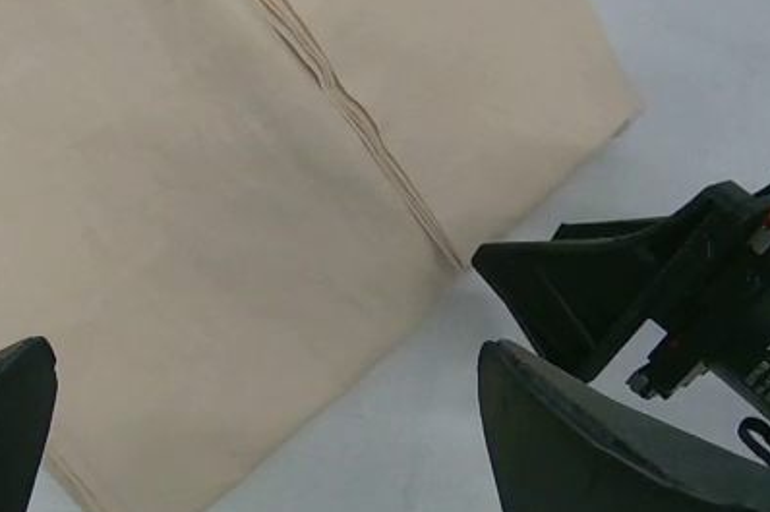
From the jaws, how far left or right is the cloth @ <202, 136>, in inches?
Left 2.0 inches.

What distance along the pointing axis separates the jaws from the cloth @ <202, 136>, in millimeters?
243 millimeters.

